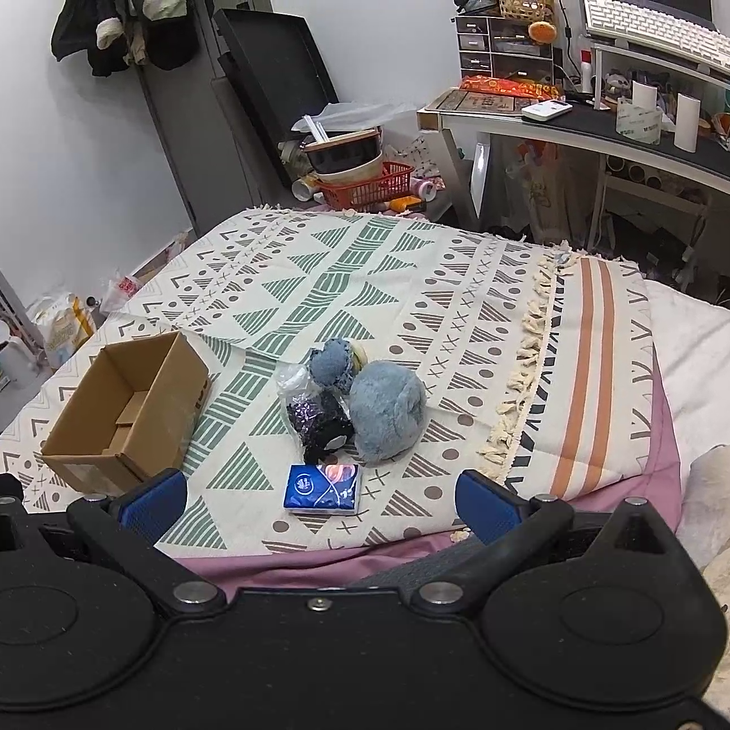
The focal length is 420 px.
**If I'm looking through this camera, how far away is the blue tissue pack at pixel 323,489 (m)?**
0.398 m from the camera.

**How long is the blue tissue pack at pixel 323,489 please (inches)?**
Best guess, 2.8 in.

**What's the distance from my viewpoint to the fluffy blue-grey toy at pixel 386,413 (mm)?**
Its depth is about 387 mm.

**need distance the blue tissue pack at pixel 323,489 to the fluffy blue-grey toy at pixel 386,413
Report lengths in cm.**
My estimate is 9.6 cm.

